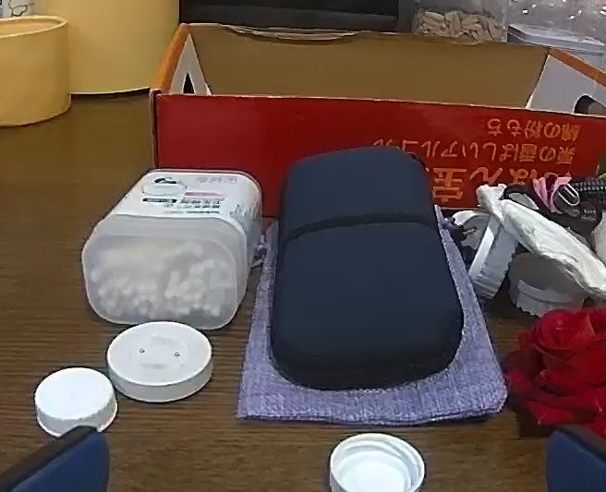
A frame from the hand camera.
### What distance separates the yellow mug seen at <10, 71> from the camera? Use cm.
Roughly 50 centimeters from the viewpoint.

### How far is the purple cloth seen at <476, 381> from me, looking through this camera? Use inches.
Estimated at 10 inches.

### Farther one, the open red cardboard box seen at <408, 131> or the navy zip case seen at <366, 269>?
The open red cardboard box, by depth.

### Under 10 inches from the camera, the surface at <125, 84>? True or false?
False

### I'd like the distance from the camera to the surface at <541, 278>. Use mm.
The camera is 303 millimeters from the surface at <541, 278>.

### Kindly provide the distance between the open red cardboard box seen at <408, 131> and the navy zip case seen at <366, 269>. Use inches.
Around 5 inches, point to point.

